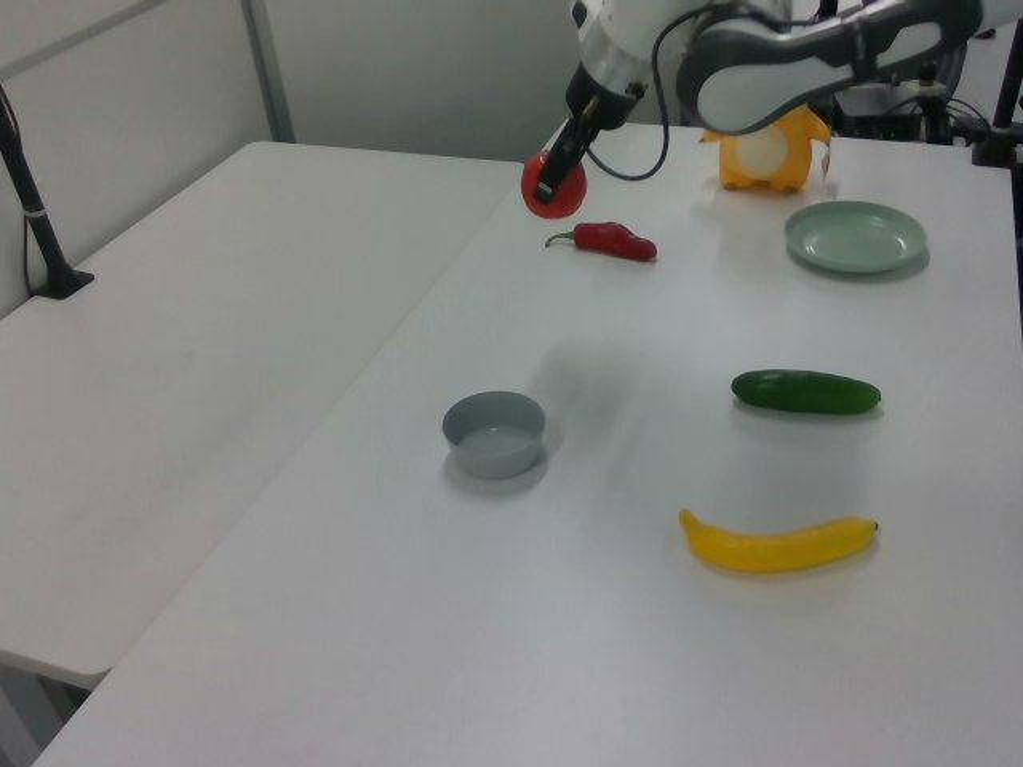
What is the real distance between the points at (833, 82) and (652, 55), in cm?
18.5
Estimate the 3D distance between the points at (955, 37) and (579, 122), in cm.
37.5
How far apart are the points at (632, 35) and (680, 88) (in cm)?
8.6
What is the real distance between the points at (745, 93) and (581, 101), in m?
0.214
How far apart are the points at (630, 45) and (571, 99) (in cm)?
10.6
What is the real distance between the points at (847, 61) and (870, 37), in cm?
2.6
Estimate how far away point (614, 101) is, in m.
1.019
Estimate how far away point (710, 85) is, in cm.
87.8
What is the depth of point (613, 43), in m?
0.966
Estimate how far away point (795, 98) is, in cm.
88.2
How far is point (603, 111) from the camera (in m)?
1.030
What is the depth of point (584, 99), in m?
1.030
